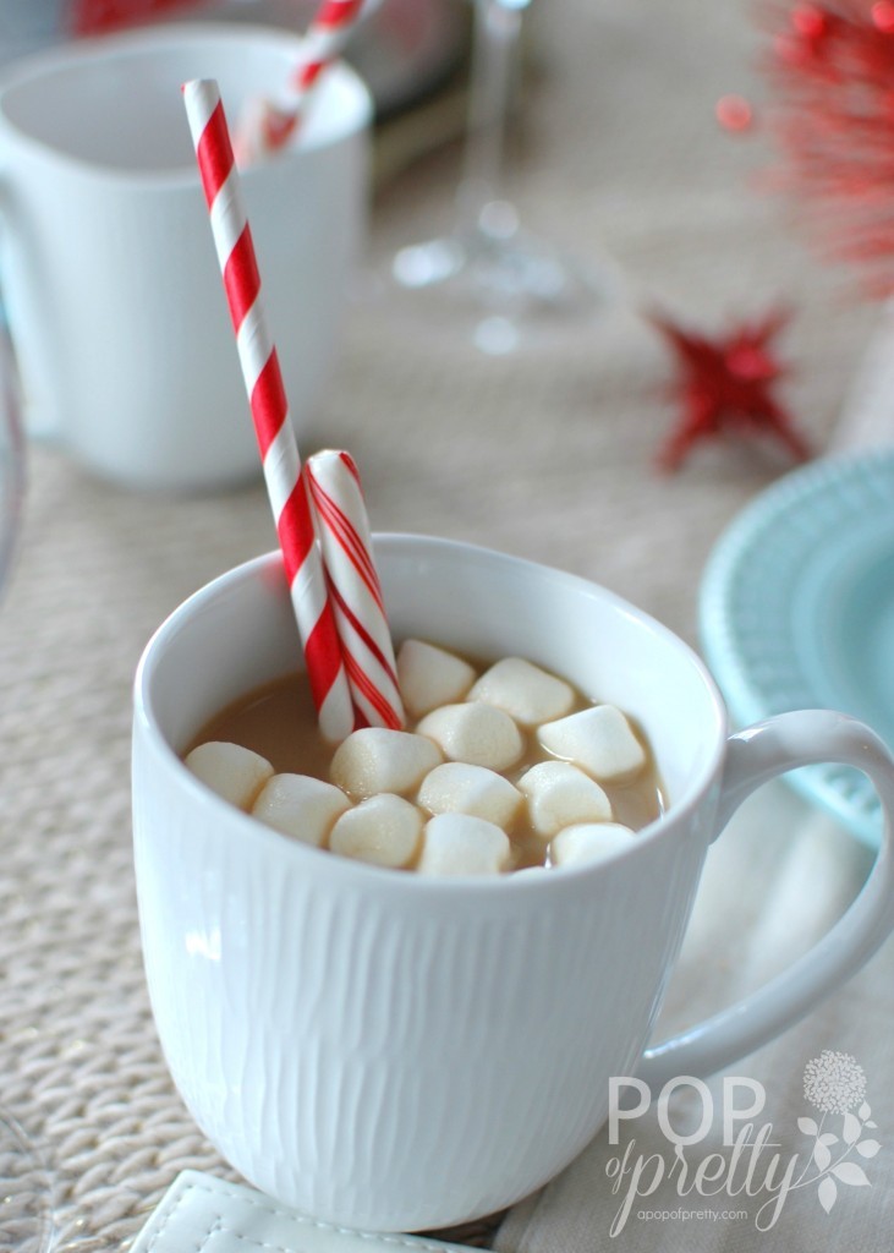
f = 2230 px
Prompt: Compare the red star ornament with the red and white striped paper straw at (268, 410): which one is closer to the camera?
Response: The red and white striped paper straw.

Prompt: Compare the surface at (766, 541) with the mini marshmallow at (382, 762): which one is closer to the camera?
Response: The mini marshmallow at (382, 762).

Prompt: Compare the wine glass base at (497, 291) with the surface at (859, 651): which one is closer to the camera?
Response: The surface at (859, 651).

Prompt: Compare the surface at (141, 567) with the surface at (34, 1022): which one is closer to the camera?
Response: The surface at (34, 1022).

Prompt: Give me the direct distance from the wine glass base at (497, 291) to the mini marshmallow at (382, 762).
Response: Roughly 33.6 cm.

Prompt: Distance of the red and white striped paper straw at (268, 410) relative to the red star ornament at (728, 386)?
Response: Roughly 24.5 cm.

